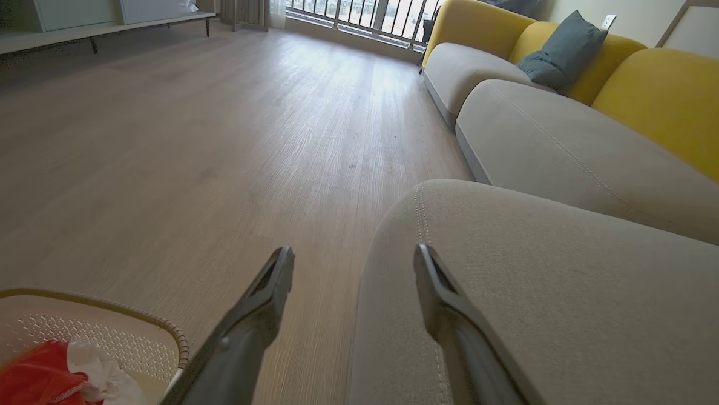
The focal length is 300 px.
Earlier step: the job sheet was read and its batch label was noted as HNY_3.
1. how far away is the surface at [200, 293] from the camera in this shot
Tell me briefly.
That's 57.4 cm.
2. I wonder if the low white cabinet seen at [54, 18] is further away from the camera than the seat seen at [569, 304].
Yep.
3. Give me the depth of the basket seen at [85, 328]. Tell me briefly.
I'd say 37.5 cm.
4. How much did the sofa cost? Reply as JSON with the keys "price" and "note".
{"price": null, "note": "The sofa's price can't be told from the photo."}
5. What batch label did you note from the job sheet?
HNY_3
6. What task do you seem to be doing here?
Possibly collecting laundry in a basket
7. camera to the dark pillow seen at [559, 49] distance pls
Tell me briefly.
Looks like 151.0 cm.
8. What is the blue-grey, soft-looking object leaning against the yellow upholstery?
A pillow
